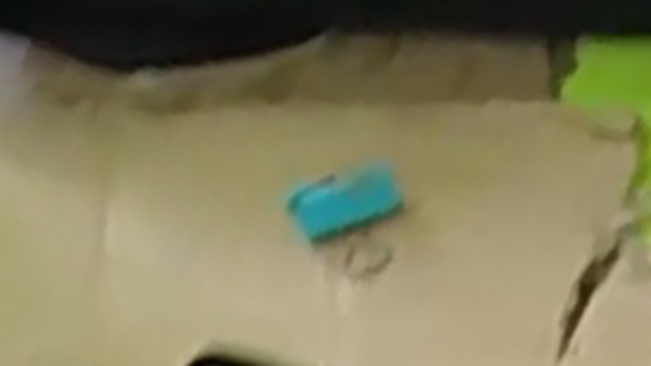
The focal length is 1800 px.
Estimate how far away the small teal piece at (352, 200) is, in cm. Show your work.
Edges: (294, 223), (397, 183)
Real span ≈ 2.8 cm
Apparent span = sqrt((397 - 294)^2 + (223 - 183)^2) = 110 px
Distance = focal length * real span / apparent span = 1800 * 2.8 / 110 = 45.8 cm
